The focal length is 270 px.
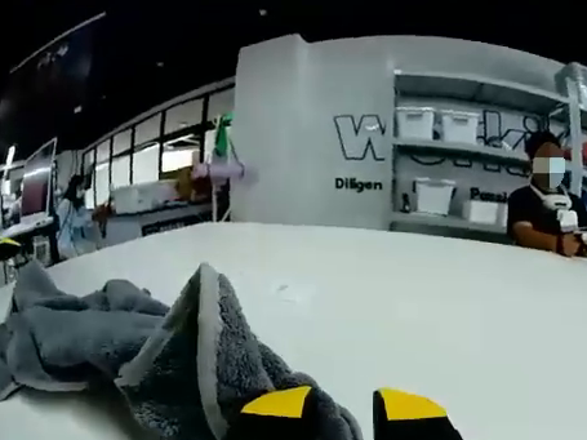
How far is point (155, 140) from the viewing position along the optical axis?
4528mm

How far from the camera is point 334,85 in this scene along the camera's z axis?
2.558 meters

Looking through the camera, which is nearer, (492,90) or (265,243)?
(265,243)

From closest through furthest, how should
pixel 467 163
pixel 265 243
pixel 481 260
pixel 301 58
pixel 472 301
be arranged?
1. pixel 472 301
2. pixel 481 260
3. pixel 265 243
4. pixel 467 163
5. pixel 301 58

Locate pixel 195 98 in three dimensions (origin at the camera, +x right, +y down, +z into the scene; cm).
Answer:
(-167.0, -204.5, 403.7)

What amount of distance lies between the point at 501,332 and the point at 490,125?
2.598 metres

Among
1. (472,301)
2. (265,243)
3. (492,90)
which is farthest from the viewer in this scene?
(492,90)

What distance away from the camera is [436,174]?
2258 mm

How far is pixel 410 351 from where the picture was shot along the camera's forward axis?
214 millimetres

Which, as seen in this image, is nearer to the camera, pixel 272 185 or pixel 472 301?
pixel 472 301

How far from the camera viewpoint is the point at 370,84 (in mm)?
2425

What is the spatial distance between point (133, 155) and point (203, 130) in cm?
206.4

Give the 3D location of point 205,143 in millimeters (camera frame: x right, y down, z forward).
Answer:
(-1378, -1207, 4004)

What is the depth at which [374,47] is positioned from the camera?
236.4cm

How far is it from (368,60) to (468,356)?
9.538 feet

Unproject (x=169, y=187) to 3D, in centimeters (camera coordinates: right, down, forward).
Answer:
(-130.2, -37.5, 265.9)

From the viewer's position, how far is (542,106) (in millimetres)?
1498

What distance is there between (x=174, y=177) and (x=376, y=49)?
8.385ft

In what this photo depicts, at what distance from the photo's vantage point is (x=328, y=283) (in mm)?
410

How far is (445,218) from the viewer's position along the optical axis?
1.734 meters

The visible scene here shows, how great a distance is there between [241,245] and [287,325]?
0.445 meters

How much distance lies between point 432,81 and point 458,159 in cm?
79.4

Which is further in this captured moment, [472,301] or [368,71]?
[368,71]
